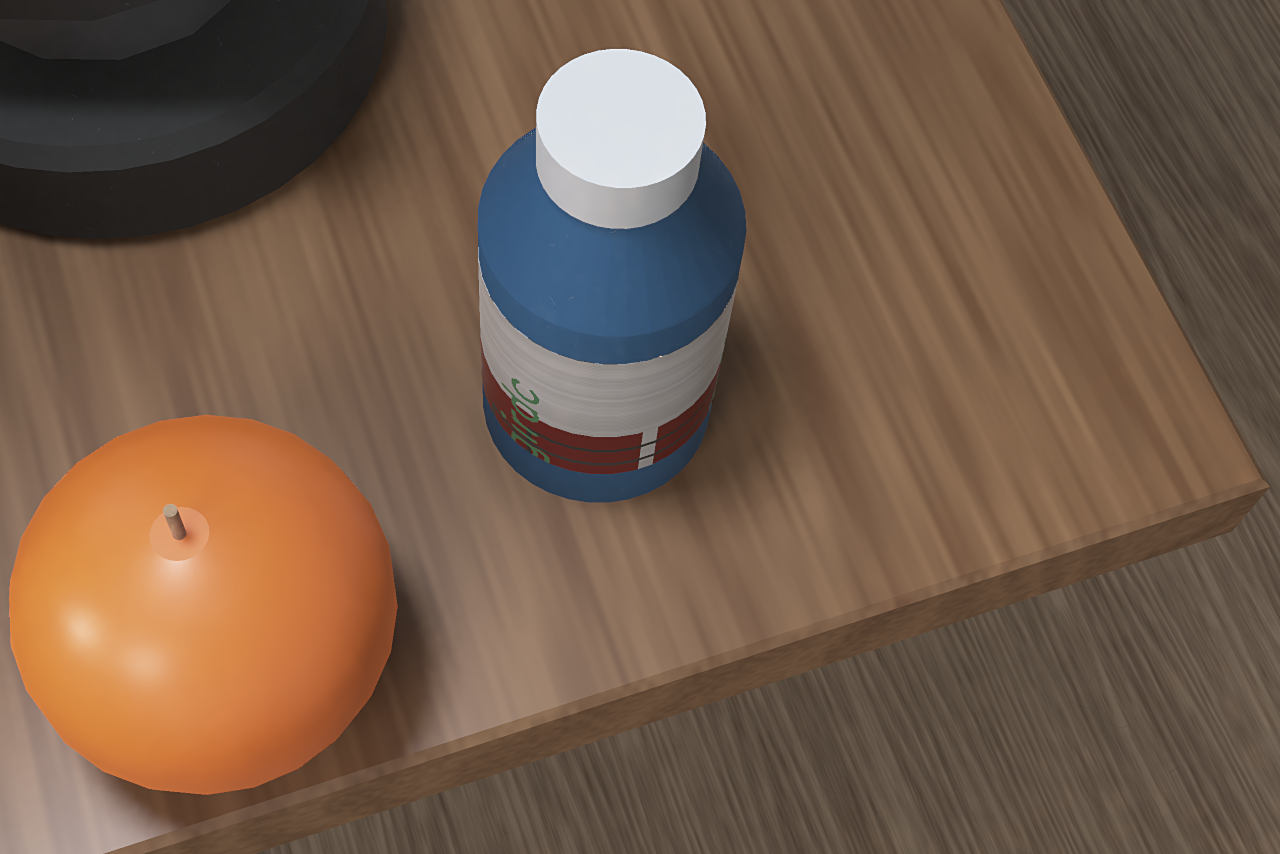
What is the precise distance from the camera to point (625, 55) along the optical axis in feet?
1.105

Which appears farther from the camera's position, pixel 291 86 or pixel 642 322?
pixel 291 86

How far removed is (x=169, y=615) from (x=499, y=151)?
0.169 meters

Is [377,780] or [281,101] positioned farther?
[281,101]

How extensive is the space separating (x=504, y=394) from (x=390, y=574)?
0.049 meters

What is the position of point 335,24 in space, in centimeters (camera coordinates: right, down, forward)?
(-6.9, -9.2, 42.7)

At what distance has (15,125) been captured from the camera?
16.10 inches

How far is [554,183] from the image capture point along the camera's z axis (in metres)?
0.332

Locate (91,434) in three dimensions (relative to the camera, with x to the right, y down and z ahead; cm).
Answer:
(-12.2, 0.2, 41.5)

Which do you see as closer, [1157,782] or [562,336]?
[562,336]

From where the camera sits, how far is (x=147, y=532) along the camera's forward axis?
13.12 inches

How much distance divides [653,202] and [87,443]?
0.156 meters

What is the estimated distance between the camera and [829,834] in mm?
1223

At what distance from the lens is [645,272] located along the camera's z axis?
34.2cm

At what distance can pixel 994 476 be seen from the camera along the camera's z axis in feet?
1.391

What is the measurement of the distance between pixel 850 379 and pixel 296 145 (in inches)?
5.50

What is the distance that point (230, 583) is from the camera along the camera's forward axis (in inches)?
13.05
